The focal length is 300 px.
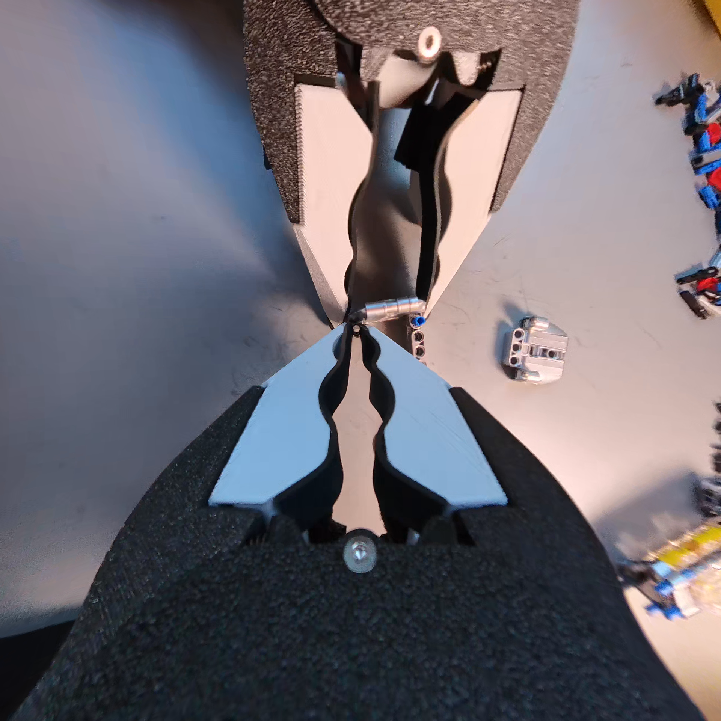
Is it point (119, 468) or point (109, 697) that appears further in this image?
point (119, 468)

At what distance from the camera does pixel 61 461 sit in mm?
155

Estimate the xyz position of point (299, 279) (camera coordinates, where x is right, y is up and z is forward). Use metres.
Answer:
(-0.034, 0.046, 0.170)

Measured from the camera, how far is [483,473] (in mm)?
70

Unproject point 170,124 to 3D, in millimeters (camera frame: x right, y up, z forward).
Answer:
(-99, 123, 158)

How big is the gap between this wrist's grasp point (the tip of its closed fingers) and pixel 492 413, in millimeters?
102

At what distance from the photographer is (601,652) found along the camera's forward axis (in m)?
0.04

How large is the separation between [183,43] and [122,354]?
165 mm

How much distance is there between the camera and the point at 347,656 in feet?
0.14

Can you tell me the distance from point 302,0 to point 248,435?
111mm

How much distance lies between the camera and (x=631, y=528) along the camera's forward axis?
20.4 centimetres

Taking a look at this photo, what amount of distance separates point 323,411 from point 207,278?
0.393 ft

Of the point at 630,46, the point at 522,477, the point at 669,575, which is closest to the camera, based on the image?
the point at 522,477

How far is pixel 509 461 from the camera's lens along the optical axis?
73mm

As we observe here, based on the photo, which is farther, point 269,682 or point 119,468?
point 119,468

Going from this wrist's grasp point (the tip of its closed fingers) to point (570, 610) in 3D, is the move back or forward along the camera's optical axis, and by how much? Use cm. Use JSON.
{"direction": "back", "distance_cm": 10.7}

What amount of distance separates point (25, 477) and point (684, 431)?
39.6 centimetres

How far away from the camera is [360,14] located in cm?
7.7

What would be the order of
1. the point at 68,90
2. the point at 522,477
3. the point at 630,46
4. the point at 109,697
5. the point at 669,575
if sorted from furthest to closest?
the point at 630,46, the point at 669,575, the point at 68,90, the point at 522,477, the point at 109,697

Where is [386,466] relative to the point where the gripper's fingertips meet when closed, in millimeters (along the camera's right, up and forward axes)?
(6, -39, -81)

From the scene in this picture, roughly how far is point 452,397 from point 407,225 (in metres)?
0.12

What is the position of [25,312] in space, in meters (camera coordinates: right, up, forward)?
(-0.167, 0.024, 0.151)

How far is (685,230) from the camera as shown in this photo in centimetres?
20.5

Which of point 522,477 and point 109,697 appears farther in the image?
point 522,477

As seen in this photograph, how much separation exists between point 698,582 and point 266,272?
29.4 centimetres

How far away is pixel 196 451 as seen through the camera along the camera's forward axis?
0.244 ft

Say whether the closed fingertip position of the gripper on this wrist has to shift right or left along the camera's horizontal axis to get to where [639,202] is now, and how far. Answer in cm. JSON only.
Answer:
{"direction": "right", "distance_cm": 18.4}
